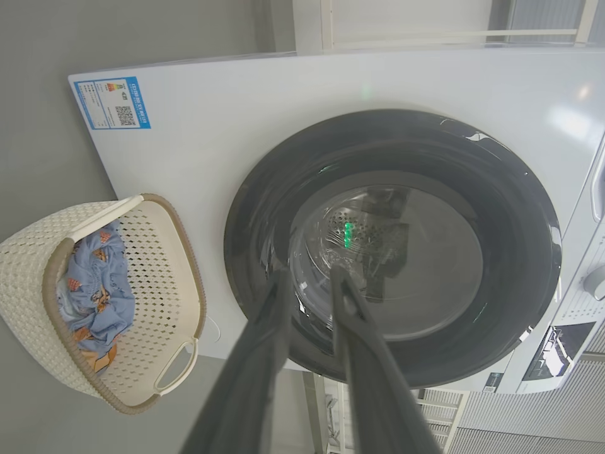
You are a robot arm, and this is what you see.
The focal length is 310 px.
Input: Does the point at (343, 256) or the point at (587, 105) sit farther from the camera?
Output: Of the point at (343, 256) and the point at (587, 105), the more remote from the camera is the point at (343, 256).
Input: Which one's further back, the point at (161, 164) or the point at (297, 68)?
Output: Given the point at (161, 164) and the point at (297, 68), the farther one from the lens is the point at (161, 164).
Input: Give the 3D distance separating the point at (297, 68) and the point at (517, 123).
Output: The point at (517, 123) lies at a distance from the point at (297, 68) of about 24.8 centimetres.
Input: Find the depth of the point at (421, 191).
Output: From the viewpoint of this photo, the point at (421, 191) is 39.9 centimetres away.
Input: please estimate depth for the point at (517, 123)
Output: Seen from the camera, the point at (517, 123) lies at a depth of 31.9 centimetres.
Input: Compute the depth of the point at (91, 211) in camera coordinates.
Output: The range from the camera to the point at (91, 211) is 38.6 centimetres.
